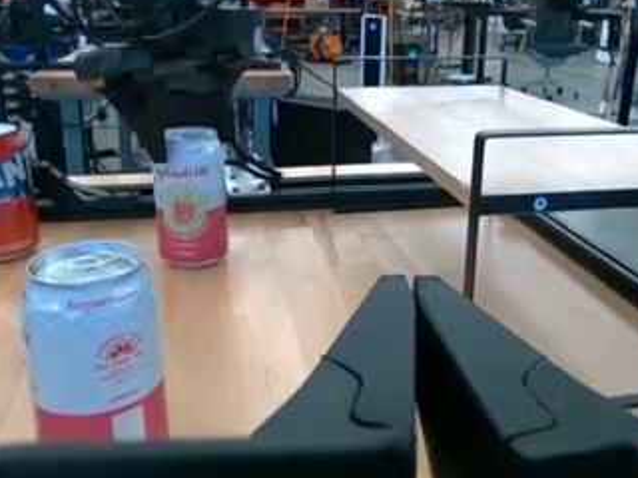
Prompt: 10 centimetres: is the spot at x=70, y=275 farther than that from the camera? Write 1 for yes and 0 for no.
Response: 1

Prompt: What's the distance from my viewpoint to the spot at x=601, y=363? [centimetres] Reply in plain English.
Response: In this image, the depth of the spot at x=601, y=363 is roughly 45.2 centimetres.

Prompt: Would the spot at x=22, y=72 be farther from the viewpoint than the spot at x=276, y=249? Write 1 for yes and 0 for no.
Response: 1

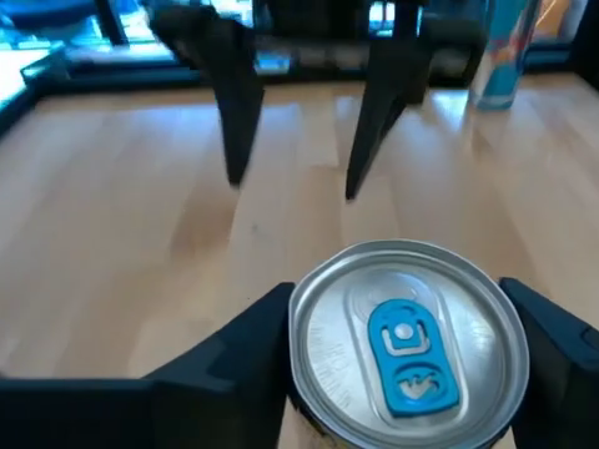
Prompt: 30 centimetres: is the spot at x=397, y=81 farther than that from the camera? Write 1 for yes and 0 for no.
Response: 0

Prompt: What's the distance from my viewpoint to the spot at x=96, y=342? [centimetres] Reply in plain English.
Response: In this image, the depth of the spot at x=96, y=342 is roughly 27.5 centimetres.

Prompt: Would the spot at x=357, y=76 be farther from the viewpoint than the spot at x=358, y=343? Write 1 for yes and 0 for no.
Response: 1

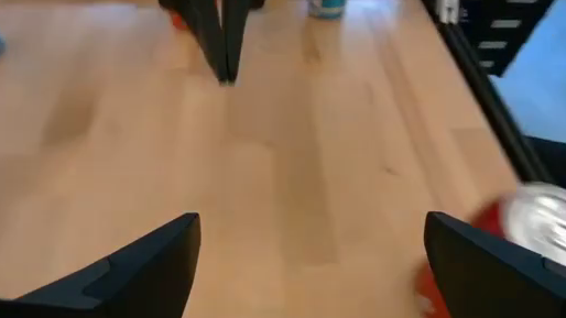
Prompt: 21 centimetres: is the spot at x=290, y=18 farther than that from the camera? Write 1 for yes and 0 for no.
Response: 1

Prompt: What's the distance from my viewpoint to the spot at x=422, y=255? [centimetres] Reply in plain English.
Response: In this image, the depth of the spot at x=422, y=255 is roughly 29.7 centimetres.

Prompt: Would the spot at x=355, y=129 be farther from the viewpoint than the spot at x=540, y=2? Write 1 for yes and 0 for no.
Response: 0

